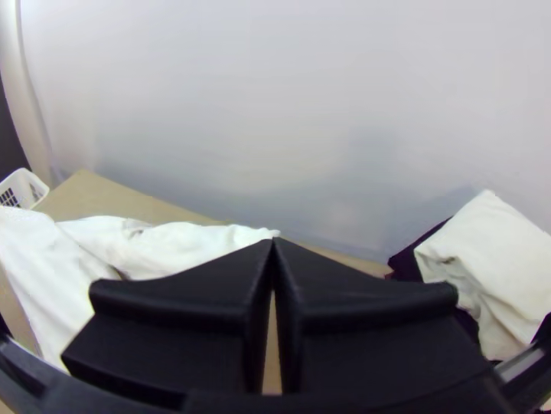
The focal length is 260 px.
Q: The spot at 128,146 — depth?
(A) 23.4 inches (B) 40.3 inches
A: A
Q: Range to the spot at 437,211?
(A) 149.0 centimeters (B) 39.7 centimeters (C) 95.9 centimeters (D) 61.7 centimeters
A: B
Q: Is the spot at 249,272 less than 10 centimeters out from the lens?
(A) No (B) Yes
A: B
